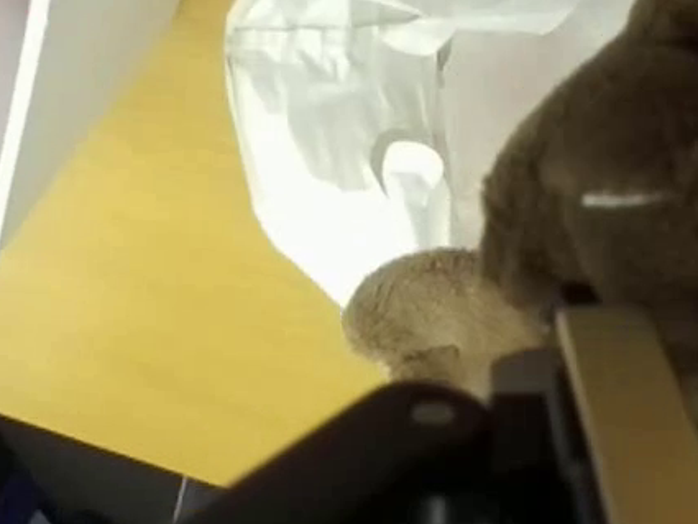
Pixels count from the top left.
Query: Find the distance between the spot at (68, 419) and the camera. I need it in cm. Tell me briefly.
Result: The estimated depth of the spot at (68, 419) from the camera is 112.0 centimetres.
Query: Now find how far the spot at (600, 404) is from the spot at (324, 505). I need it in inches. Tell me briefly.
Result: Between the spot at (324, 505) and the spot at (600, 404), the distance is 1.0 inches.
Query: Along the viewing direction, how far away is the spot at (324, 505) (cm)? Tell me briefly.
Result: The depth of the spot at (324, 505) is 10.2 centimetres.
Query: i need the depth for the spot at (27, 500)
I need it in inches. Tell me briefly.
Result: The camera is separated from the spot at (27, 500) by 200.0 inches.
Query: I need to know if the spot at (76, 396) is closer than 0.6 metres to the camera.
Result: no
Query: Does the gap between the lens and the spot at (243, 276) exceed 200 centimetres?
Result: no
